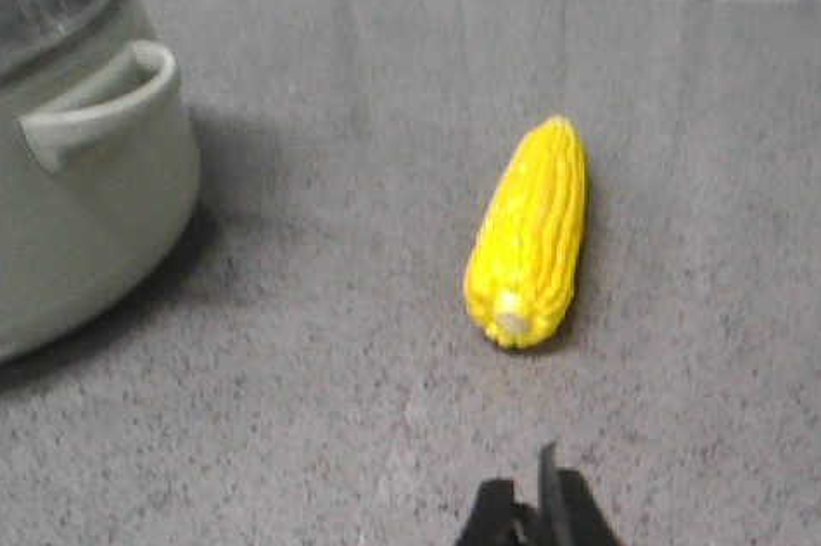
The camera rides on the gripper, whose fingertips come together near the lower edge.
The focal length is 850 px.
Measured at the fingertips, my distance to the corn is 27cm.
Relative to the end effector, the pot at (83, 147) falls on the left.
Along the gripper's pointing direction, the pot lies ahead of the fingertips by 25cm.
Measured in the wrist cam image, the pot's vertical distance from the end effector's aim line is 1cm up.
